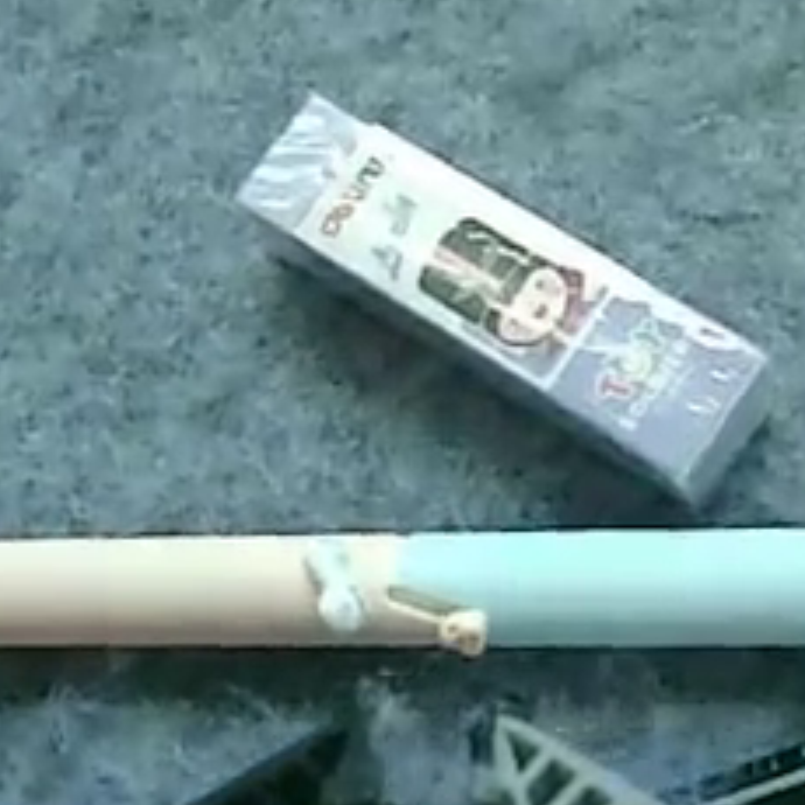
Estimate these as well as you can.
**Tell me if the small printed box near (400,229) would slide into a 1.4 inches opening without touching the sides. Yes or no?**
Yes.

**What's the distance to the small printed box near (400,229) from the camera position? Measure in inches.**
~7 inches.

